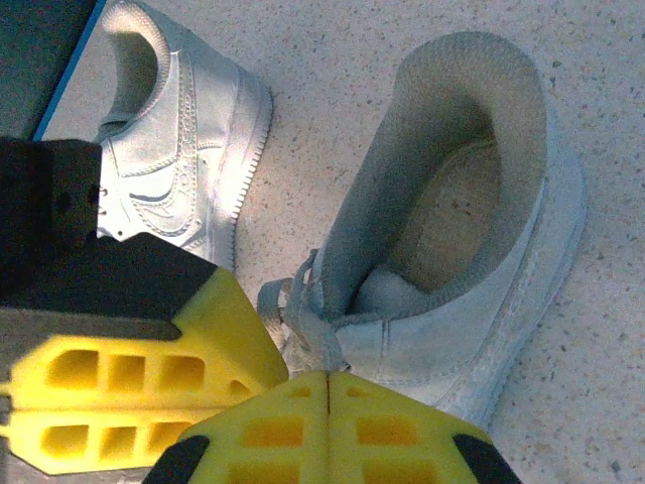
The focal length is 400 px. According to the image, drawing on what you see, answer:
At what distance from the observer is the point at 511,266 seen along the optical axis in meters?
0.123

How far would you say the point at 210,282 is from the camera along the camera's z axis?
0.365 feet

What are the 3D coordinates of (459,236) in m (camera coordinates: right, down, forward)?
(0.066, -0.005, 0.193)

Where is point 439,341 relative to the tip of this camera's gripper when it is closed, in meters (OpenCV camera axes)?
(0.035, -0.004, 0.032)

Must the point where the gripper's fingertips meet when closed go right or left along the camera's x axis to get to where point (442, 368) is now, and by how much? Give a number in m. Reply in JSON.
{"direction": "right", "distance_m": 0.038}

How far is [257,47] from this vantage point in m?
0.344

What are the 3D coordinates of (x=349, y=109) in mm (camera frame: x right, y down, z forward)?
(18, -95, 275)

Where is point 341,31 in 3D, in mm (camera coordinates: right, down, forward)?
(13, -161, 294)

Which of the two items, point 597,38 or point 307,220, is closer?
point 597,38

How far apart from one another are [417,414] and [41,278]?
0.090m

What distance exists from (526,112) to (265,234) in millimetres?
210

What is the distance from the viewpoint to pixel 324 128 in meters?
0.283

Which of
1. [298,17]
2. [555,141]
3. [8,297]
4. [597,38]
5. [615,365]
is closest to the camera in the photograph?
[8,297]

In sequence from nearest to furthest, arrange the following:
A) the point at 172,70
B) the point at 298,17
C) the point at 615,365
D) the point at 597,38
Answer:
the point at 615,365 → the point at 597,38 → the point at 172,70 → the point at 298,17

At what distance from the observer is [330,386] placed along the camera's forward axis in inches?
3.19

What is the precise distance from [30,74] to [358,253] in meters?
0.667

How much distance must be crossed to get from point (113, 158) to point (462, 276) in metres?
0.208

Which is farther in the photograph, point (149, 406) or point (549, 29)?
point (549, 29)

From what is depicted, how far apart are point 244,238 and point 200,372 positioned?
0.207 metres

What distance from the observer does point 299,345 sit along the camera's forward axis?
12.9 centimetres

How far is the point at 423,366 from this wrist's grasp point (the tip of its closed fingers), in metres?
0.046

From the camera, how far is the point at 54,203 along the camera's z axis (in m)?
0.113

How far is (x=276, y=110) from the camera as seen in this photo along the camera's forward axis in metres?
0.314

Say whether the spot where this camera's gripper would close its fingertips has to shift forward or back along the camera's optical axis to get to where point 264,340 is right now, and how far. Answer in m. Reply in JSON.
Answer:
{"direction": "forward", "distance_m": 0.023}

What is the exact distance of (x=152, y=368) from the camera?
93 mm

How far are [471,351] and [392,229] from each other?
64 mm

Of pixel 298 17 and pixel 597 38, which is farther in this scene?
pixel 298 17
